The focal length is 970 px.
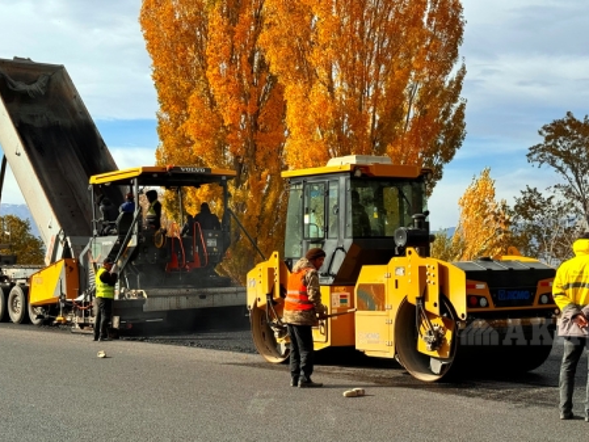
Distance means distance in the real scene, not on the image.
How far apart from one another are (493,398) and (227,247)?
9.06 meters

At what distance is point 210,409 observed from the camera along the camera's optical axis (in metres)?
8.60

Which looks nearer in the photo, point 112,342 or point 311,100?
point 112,342

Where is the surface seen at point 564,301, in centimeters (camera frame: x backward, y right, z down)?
(-799, 222, 66)

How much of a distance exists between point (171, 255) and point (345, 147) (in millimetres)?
7100

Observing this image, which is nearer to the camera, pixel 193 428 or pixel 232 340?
pixel 193 428

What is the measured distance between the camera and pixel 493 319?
9.86 meters

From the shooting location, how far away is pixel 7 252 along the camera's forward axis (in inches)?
931

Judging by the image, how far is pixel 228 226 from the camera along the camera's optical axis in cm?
1757

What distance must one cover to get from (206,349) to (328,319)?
358 centimetres

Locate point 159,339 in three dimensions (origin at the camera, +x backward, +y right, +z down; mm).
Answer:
(-16123, -2235, 1953)

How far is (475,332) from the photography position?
9.76m

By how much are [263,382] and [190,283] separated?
706 cm

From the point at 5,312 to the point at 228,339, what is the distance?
694cm

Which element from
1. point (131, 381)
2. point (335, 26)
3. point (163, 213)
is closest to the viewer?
point (131, 381)

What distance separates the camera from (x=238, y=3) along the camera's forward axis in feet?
89.0

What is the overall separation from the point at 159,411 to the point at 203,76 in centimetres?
1990

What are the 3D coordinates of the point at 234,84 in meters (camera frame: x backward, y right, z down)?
(-26.06, -1.61, -3.65)

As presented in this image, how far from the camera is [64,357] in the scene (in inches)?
514

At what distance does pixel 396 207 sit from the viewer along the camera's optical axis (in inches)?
454

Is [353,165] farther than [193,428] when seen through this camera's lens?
Yes

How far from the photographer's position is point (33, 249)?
48.2 metres

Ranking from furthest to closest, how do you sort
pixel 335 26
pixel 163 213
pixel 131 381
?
pixel 335 26 → pixel 163 213 → pixel 131 381
